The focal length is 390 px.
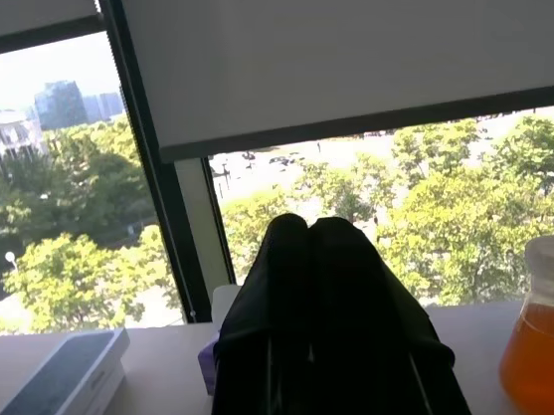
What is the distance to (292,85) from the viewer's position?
63.2cm

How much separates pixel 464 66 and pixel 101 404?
65.0 cm

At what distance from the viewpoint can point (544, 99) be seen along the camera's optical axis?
0.584m

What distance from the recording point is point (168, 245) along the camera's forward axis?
73.6 centimetres

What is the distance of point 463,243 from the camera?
83.1 centimetres

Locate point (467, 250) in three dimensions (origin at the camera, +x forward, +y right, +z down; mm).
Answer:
(835, 399, 89)

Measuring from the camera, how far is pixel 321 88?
628 millimetres

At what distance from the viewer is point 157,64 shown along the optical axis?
2.125ft

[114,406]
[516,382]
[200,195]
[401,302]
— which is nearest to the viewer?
[401,302]

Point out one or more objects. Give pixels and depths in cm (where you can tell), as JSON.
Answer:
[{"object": "white phone box", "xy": [56, 389], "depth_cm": 39.2}, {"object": "orange-liquid flask", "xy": [546, 345], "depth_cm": 31.2}, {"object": "purple tissue box", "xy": [207, 359]}]

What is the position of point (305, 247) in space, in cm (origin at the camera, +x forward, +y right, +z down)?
(8.2, 0.6, 0.8)

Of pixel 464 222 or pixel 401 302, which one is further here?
pixel 464 222

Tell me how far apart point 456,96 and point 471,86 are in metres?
0.025

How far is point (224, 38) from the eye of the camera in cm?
62.0

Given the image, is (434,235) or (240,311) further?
(434,235)

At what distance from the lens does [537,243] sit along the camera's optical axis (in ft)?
1.030

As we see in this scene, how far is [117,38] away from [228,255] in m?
0.484

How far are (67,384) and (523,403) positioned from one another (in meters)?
0.423
